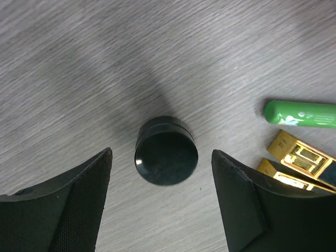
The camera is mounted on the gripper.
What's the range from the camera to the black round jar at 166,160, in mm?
approx. 143 mm
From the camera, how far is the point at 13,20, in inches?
approx. 5.3 in
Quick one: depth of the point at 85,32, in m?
approx. 0.140 m
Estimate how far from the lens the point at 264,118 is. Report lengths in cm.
approx. 17.1 cm
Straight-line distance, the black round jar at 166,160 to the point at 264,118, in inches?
approx. 3.6 in
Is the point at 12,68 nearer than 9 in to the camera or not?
yes
